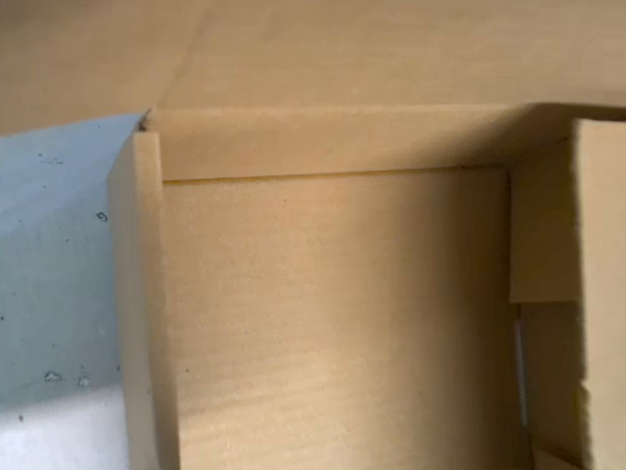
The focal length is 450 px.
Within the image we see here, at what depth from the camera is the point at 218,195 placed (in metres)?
0.14

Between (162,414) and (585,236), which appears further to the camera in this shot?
(585,236)

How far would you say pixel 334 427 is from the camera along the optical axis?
0.16 metres

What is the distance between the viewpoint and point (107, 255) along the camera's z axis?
13.1 centimetres

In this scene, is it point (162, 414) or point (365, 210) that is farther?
point (365, 210)

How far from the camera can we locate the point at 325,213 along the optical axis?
0.16 metres

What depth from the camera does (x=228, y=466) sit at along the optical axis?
0.457ft

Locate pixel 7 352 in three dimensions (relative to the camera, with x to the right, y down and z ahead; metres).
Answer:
(-0.091, 0.033, 0.117)

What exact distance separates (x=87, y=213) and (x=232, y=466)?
0.09m

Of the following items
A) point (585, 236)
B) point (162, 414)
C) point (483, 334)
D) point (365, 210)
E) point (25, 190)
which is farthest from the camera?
point (483, 334)

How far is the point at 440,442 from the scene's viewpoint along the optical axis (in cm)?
17.6

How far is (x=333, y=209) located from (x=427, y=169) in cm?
3.9

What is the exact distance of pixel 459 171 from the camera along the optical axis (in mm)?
183

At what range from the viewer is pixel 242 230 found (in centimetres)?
14.4

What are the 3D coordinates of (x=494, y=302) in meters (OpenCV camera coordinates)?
(0.064, 0.024, 0.189)

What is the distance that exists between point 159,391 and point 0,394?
3.08 inches

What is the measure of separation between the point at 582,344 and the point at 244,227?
0.10 meters

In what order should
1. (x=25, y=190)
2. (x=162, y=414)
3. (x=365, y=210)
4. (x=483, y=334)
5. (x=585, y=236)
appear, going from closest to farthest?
(x=162, y=414) → (x=25, y=190) → (x=585, y=236) → (x=365, y=210) → (x=483, y=334)

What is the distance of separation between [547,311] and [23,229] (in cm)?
17.7

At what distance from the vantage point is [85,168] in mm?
129

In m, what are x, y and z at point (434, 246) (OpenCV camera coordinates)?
(0.041, 0.004, 0.178)

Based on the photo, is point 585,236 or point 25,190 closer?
point 25,190

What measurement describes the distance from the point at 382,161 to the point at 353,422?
0.272 feet
